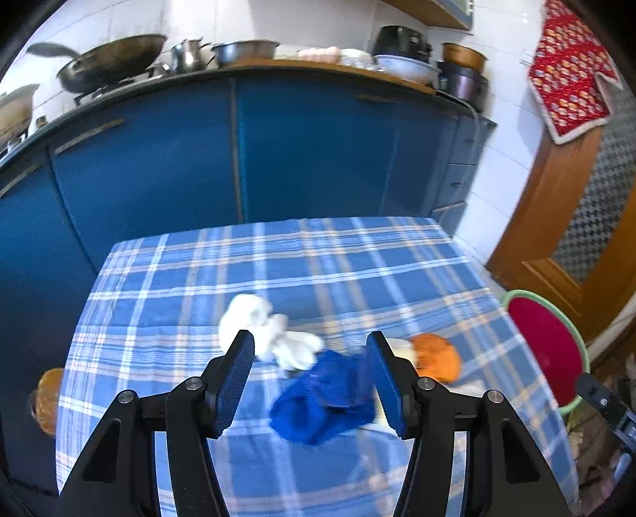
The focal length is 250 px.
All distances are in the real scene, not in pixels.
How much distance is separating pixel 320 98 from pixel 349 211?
361mm

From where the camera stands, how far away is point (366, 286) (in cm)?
28.1

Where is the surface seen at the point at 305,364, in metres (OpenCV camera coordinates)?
(-0.005, 0.071, 0.180)

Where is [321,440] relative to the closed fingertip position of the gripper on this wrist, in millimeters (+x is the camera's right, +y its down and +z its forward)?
(6, 75, 2)

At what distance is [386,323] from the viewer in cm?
24.5

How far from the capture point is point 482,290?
28.6 centimetres

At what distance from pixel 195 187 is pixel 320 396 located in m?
0.453

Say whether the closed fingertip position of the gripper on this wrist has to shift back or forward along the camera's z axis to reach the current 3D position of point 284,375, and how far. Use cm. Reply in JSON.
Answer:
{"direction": "forward", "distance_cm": 6.9}

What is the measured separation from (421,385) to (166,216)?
52.0cm

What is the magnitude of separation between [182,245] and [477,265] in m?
1.456

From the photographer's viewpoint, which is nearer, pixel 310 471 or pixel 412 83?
pixel 310 471

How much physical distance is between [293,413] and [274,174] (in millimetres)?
491

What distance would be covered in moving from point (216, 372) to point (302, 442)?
91 millimetres

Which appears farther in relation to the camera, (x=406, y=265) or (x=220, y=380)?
(x=406, y=265)

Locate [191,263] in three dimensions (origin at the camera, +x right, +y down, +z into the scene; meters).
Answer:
(-0.157, -0.011, 0.291)

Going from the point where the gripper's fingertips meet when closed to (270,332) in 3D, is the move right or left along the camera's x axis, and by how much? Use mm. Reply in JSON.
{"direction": "left", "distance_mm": 32}

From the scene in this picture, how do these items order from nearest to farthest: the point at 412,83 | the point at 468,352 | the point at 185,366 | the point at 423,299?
1. the point at 185,366
2. the point at 468,352
3. the point at 423,299
4. the point at 412,83

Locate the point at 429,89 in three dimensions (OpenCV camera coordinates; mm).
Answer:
(361, -564, 536)

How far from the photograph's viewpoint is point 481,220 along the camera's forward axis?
44.69 inches

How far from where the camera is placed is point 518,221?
0.883m

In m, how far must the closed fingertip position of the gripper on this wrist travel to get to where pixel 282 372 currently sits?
0.092

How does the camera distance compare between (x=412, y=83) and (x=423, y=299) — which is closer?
(x=423, y=299)

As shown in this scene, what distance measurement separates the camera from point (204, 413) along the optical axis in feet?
0.210

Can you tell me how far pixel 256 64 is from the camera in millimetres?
324

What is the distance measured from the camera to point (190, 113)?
33.3 cm

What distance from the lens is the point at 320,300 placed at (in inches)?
10.36

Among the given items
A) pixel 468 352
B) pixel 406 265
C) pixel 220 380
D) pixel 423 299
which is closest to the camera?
pixel 220 380
